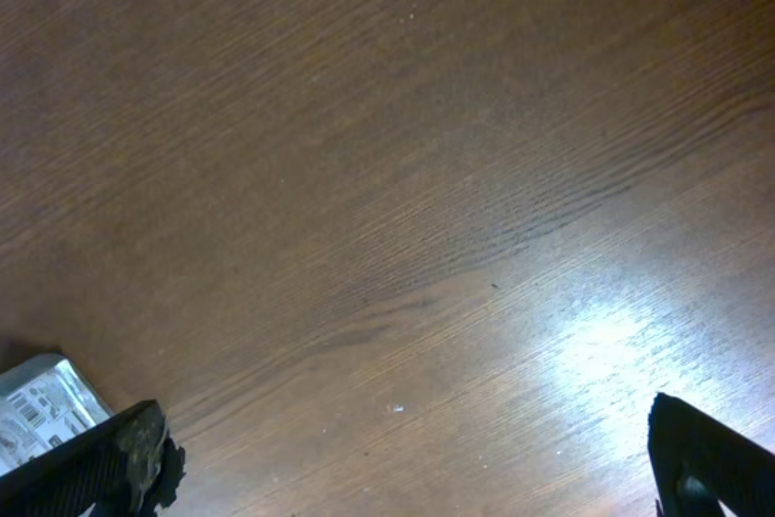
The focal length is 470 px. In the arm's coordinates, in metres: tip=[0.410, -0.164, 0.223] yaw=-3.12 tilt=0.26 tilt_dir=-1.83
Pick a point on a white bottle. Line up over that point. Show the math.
White bottle: pixel (10, 418)
Spot straight below the gripper: (367, 247)
Gap right in the image: about -0.197 m
Gap up in the image: about -0.083 m
Image right, in the arm's axes = (cos(yaw), sin(yaw)) = (cos(-3.12), sin(-3.12)) = (-1.000, -0.022)
Image up, in the arm's axes = (-sin(yaw), cos(yaw)) = (0.022, -1.000)
Move = gap right * image right + gap up * image up = -0.197 * (-1.000, -0.022) + (-0.083) * (0.022, -1.000) = (0.195, 0.087) m
Goal = tip + move = (0.410, -0.164) + (0.195, 0.087) = (0.605, -0.077) m
Distance to move = sqrt(0.195^2 + 0.087^2) = 0.214 m
Lined up before the move (within 0.02 m)? 0.214 >= 0.02, so no
